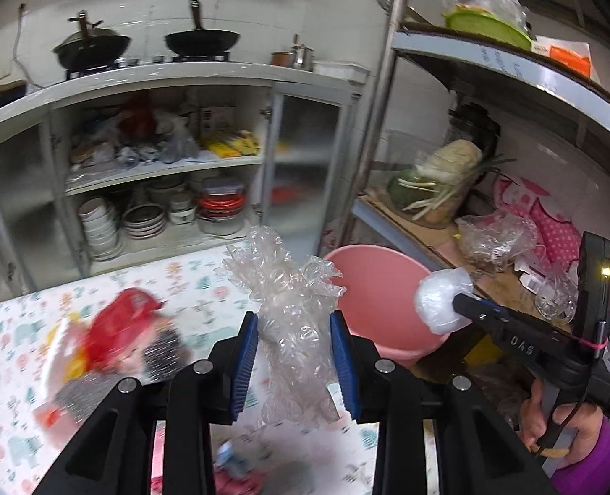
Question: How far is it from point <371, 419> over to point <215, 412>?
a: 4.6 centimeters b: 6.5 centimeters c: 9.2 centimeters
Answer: a

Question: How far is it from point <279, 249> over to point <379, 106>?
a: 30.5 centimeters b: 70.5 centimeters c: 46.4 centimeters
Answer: c

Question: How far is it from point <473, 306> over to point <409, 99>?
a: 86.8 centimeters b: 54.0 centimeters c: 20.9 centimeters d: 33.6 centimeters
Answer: a

